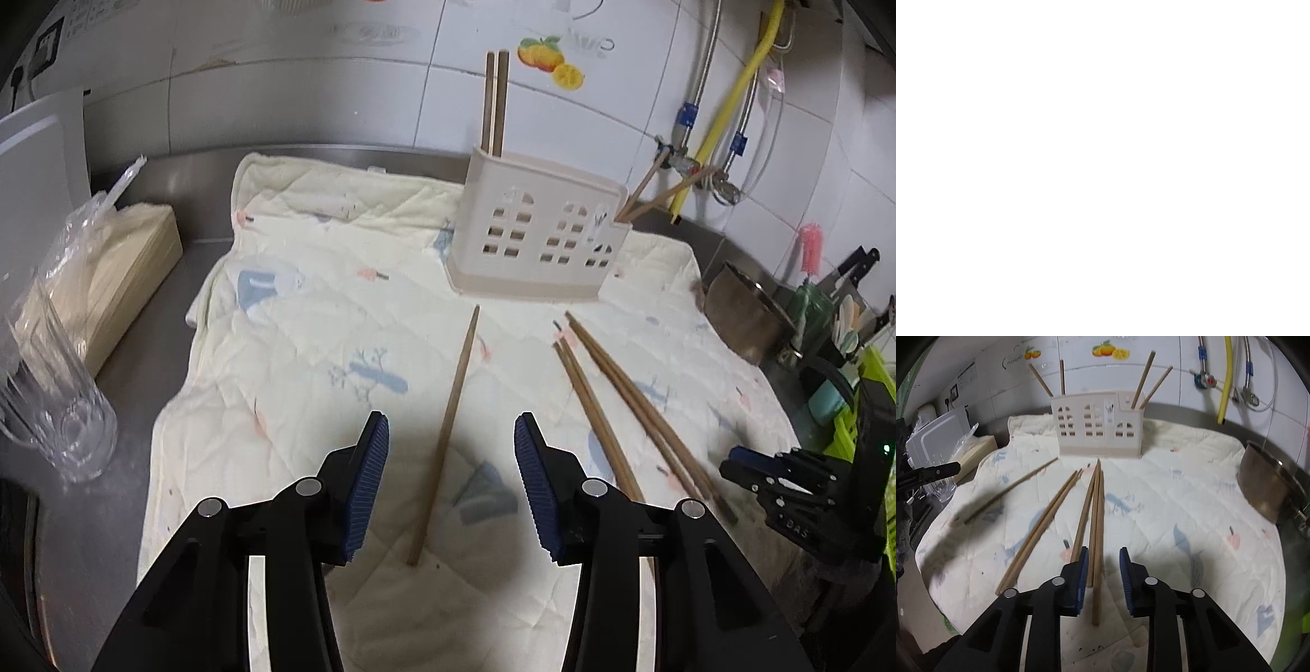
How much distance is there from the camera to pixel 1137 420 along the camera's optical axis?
0.860 feet

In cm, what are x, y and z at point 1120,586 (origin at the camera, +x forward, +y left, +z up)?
(13.9, -1.7, -7.1)

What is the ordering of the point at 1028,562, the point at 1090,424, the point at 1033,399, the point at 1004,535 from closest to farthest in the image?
the point at 1028,562 → the point at 1004,535 → the point at 1090,424 → the point at 1033,399

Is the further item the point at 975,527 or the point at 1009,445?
the point at 1009,445

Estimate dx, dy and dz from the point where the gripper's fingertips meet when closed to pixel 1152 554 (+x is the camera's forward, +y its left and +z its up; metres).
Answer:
(0.032, -0.052, -0.010)

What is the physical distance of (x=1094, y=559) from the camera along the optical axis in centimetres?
16.1

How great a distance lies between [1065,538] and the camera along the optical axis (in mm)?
184

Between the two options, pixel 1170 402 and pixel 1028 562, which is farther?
pixel 1170 402

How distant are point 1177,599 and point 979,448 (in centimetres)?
63.7

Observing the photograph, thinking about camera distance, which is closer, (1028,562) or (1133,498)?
(1028,562)

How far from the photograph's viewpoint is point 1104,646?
9.8cm

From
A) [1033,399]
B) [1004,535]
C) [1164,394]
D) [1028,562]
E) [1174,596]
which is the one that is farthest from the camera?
[1033,399]

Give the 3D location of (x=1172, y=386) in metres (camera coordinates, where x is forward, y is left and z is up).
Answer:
(0.287, -0.179, 0.322)

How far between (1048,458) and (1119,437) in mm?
171

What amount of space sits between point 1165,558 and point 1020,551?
0.542ft

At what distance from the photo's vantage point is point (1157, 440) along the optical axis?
35.9 cm

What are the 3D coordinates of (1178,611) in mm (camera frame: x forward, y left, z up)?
(62, -38, -50)

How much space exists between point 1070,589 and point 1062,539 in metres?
0.112

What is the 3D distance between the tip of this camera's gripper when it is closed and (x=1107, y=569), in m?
0.032

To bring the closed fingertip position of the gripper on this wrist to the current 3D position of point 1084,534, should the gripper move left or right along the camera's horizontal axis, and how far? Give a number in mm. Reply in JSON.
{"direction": "left", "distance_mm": 22}

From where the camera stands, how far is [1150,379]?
0.949ft

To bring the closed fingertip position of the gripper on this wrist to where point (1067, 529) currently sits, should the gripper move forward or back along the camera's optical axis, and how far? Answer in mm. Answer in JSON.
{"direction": "forward", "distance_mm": 64}

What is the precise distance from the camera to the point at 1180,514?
0.200m

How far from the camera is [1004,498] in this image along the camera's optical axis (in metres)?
0.250

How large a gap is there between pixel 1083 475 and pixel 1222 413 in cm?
40.3

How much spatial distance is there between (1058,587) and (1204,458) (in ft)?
1.343

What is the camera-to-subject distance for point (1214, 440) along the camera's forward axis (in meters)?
0.312
